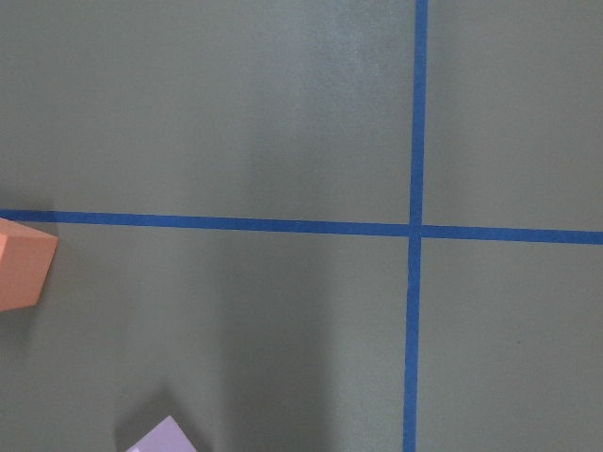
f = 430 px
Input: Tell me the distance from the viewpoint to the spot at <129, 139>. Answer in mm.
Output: 382 millimetres.
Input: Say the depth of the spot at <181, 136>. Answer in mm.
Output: 378 millimetres.
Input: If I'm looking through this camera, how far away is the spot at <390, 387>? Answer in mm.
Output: 350 millimetres.
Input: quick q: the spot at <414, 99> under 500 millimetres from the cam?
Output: Yes.
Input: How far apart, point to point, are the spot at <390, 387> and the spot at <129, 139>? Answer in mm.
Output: 305 millimetres.
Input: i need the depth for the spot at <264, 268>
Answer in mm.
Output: 365 millimetres.
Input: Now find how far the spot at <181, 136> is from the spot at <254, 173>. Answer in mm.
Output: 73 millimetres.
